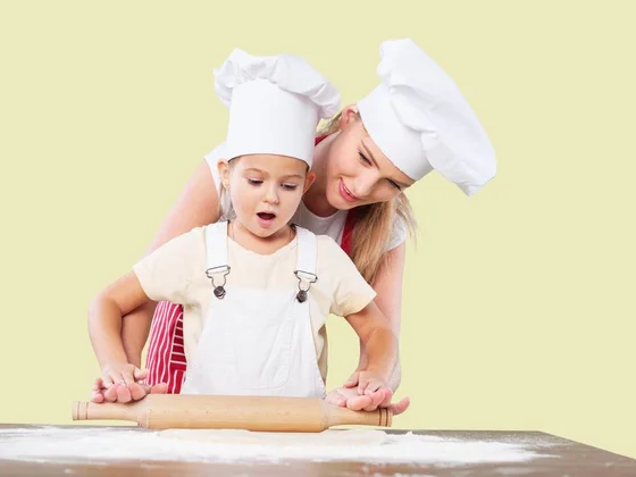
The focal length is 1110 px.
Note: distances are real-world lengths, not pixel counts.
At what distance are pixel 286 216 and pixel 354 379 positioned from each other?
0.49 metres

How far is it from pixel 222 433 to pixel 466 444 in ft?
1.99

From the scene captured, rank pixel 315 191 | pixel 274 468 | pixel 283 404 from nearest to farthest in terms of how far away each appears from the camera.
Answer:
1. pixel 274 468
2. pixel 283 404
3. pixel 315 191

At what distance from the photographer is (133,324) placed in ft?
10.6

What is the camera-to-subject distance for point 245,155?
10.1ft

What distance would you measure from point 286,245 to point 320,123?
0.59 metres

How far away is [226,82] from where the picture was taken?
10.6 ft

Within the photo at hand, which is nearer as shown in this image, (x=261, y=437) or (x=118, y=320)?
(x=261, y=437)

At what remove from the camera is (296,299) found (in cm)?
315

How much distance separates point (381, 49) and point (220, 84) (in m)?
0.48

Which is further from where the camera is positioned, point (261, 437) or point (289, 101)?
point (289, 101)

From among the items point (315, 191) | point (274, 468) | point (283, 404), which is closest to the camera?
point (274, 468)

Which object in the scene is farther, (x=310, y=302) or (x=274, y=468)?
(x=310, y=302)

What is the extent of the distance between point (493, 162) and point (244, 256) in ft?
2.51

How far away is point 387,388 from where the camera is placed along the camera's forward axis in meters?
2.93

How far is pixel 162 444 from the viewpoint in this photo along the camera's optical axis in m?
2.58

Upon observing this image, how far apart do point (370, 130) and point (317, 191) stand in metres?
0.30

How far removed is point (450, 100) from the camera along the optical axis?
10.3ft

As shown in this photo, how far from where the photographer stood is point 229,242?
3.18 m

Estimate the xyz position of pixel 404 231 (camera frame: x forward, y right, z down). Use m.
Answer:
(3.62, 0.28, -0.02)

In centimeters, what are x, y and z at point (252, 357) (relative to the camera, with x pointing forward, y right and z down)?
(312, -18, 33)

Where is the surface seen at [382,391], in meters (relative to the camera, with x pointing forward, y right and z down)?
(2.89, 0.17, 0.40)

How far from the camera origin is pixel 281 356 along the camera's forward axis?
123 inches
